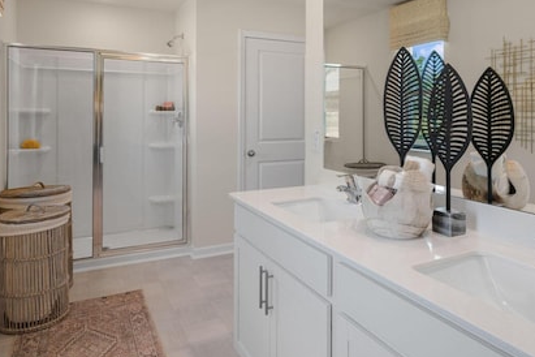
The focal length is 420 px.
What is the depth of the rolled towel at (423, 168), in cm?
164.8
